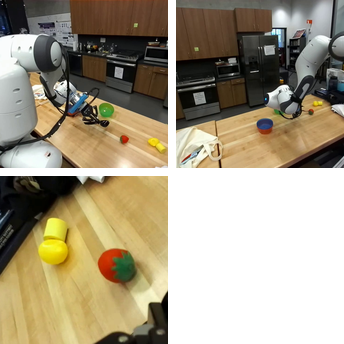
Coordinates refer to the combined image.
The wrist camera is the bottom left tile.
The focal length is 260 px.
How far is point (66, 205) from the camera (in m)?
0.52
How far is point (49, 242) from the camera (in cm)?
43.5
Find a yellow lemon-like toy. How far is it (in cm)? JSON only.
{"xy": [52, 251], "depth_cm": 42.8}
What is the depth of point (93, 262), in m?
0.40
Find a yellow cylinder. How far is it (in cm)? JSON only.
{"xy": [56, 229], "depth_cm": 45.5}
